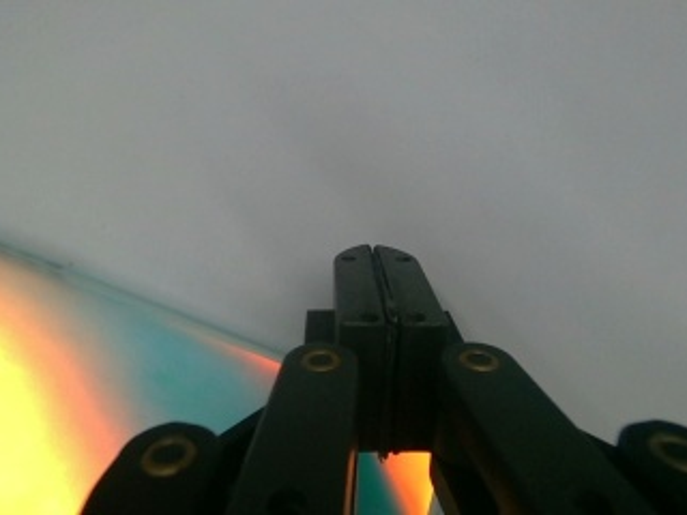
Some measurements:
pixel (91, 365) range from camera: 10.2cm
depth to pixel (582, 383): 11.2cm
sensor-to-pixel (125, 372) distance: 10.2cm
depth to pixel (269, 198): 12.2cm
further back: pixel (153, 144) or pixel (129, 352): pixel (153, 144)
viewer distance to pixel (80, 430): 9.7cm
